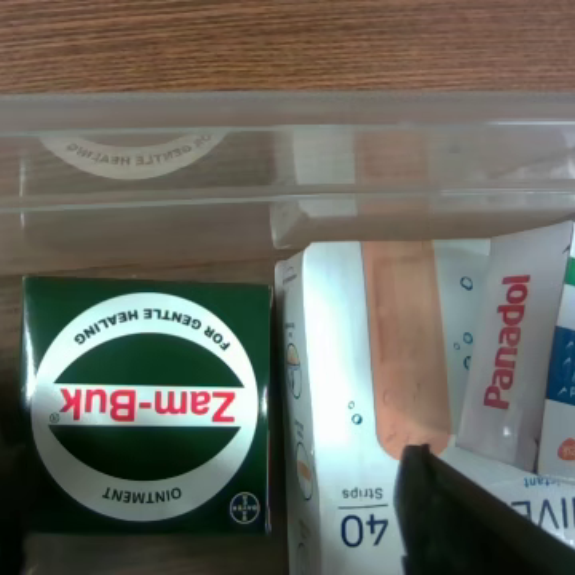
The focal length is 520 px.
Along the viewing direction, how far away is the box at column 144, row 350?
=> ~12.9 cm
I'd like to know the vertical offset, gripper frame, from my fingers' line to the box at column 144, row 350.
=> Up: 0.2 cm
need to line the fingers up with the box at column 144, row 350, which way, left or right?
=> Left
